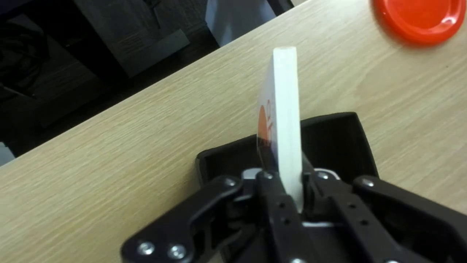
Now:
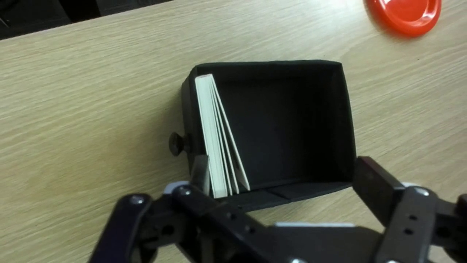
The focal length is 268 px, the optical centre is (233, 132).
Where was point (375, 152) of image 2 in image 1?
[411, 181]
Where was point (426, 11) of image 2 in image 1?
[448, 14]
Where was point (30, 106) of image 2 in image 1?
[61, 207]
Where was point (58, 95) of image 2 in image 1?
[84, 192]
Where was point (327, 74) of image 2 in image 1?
[342, 122]
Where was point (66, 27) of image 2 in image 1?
[80, 126]
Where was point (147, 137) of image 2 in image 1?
hidden
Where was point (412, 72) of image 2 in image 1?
[442, 83]
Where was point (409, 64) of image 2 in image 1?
[436, 74]
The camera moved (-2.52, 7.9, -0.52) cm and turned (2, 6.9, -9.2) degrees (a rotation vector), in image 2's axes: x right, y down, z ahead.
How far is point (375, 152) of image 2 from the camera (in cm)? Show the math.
Same point in image 1: (411, 181)
Lens distortion: small
Without the rotation = (411, 181) rotated by (-2, -6.9, 9.2) degrees = (359, 211)
Disparity in y = 211 − 152 = 59 px
Pixels from centre = 211 − 132 = 79 px
Depth = (focal length × move down − pixels from centre × move ahead) / disparity = (268 × 7.9 − 79 × (-0.52)) / 59 = (2117.2 − (-41.08)) / 59 = 2158.28 / 59 = 36.6 cm
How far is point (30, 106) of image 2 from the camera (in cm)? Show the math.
Same point in image 1: (61, 207)
Lens distortion: small
Without the rotation = (61, 207) rotated by (-2, -6.9, 9.2) degrees = (-3, 190)
Disparity in y = 190 − 106 = 84 px
Pixels from centre = 190 − 132 = 58 px
Depth = (focal length × move down − pixels from centre × move ahead) / disparity = (268 × 7.9 − 58 × (-0.52)) / 84 = (2117.2 − (-30.16)) / 84 = 2147.36 / 84 = 25.6 cm
